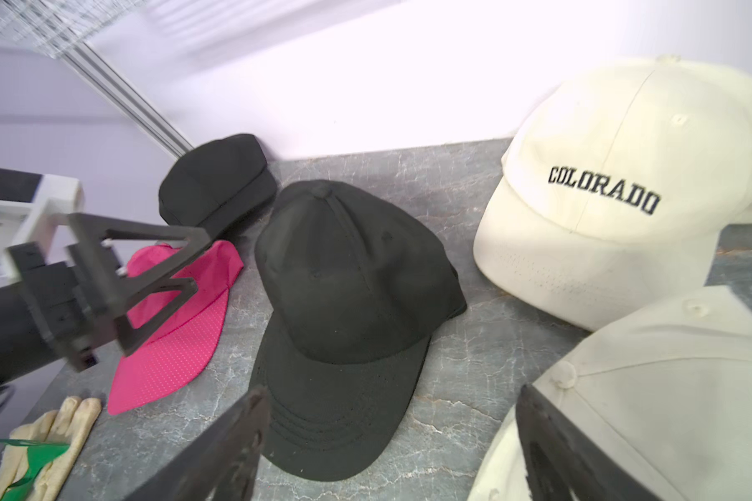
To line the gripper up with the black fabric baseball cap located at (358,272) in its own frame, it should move 2.5 cm left and 2.5 cm down.
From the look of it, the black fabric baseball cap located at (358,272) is 21.3 cm from the camera.
